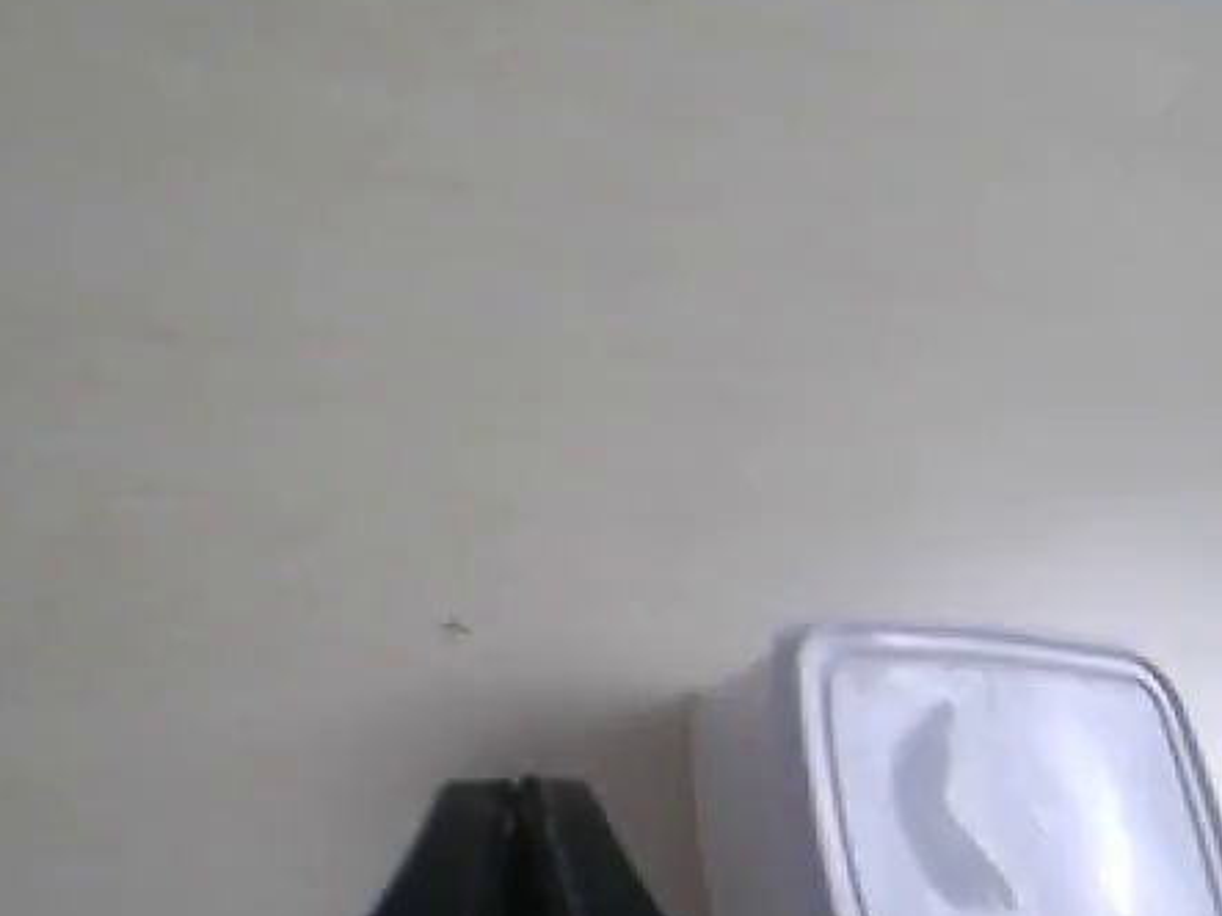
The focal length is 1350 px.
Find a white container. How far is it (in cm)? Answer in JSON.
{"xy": [1002, 831], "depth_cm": 41.4}
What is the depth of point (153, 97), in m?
0.473
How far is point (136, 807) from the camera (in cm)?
36.7
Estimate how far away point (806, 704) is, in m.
0.389
